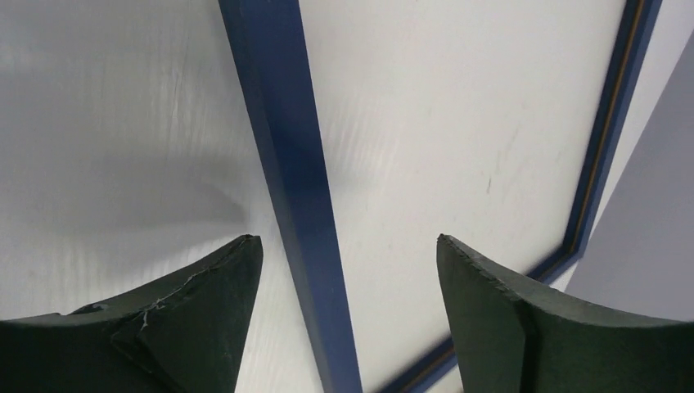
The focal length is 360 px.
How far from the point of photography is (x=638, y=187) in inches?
16.91

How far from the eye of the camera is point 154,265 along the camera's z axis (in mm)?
149

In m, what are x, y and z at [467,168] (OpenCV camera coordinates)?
(0.086, -0.023, 0.251)

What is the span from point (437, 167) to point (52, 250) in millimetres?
200

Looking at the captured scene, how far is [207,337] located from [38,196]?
8.0 cm

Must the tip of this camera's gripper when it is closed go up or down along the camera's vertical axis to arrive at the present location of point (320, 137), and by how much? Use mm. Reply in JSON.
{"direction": "up", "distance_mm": 46}

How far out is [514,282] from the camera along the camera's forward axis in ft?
0.29

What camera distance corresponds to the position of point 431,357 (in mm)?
321

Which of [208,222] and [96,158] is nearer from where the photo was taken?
[96,158]

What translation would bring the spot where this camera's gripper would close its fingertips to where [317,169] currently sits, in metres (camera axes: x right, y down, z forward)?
(-0.012, -0.032, 0.015)

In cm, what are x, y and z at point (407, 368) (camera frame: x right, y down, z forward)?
(5.3, 14.8, 30.7)

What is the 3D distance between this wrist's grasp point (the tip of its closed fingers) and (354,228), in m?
0.06

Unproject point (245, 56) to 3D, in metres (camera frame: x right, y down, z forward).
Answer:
(-0.038, -0.053, 0.131)

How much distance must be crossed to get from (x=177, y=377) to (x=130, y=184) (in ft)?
0.27

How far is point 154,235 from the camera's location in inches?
5.70

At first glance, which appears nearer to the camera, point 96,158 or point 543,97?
point 96,158

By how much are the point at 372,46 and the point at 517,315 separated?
0.14m

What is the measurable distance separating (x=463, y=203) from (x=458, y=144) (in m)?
0.05

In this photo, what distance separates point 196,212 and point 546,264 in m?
0.40

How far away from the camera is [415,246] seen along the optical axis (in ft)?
0.81

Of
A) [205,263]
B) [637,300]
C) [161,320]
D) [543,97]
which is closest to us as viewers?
[161,320]

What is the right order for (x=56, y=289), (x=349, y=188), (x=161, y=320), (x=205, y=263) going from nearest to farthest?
(x=161, y=320) → (x=205, y=263) → (x=56, y=289) → (x=349, y=188)

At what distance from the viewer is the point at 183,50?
12.7cm

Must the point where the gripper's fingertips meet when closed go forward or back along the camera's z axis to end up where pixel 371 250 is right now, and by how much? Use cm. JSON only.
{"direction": "forward", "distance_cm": 7.3}

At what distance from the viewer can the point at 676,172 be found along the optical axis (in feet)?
1.33

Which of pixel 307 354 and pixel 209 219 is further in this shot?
pixel 307 354

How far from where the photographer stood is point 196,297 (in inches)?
3.42
